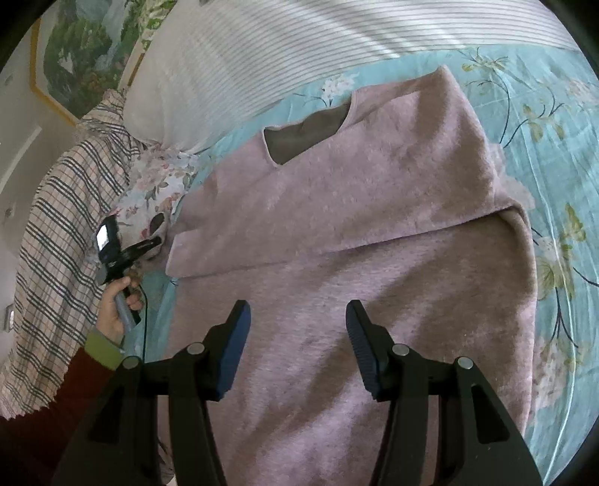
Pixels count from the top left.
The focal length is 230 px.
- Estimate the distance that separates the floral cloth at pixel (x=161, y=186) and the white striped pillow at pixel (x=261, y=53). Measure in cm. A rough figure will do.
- ~46 cm.
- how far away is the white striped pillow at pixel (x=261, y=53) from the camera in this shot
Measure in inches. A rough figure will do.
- ~13 in.
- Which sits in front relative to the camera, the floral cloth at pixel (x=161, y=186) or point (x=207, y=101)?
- Point (x=207, y=101).
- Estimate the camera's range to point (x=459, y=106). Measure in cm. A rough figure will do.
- ~16 cm.
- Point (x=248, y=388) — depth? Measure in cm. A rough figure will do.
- ~20 cm.
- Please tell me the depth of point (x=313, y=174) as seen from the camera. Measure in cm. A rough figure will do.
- ~28 cm.
